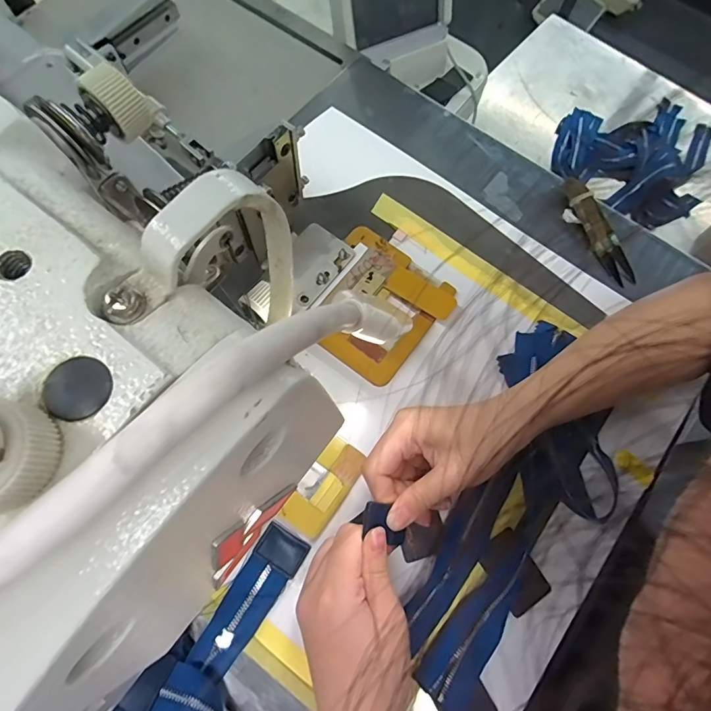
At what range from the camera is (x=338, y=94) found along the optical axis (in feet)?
1.451

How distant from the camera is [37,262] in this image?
91mm

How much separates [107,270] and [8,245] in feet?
0.069

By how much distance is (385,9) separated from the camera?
1.742 feet

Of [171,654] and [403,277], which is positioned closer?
[171,654]

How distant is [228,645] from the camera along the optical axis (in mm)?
286

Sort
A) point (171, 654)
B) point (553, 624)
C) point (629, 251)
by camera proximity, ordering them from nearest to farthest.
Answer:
point (171, 654) < point (553, 624) < point (629, 251)

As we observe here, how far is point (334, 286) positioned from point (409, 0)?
0.432 meters

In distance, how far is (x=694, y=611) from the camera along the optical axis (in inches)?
9.06

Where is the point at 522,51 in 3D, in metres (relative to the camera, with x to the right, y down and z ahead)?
(0.334, -0.609, 0.855)

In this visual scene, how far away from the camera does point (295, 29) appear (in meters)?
0.489

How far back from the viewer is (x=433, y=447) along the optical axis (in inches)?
11.13

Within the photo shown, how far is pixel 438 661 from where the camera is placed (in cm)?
29.6

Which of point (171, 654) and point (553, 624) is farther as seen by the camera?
point (553, 624)

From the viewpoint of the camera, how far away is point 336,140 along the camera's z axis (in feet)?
1.437

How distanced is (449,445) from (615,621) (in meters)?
0.220

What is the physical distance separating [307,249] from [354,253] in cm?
4.3

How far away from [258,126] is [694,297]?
42.6 cm

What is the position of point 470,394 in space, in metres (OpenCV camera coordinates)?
(0.096, 0.032, 0.357)

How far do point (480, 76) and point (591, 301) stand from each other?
432 mm

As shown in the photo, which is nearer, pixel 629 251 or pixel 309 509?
pixel 309 509

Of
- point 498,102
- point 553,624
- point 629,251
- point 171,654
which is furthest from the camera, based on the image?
point 498,102

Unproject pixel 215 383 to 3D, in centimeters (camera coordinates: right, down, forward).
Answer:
(-2.5, 0.5, 7.7)
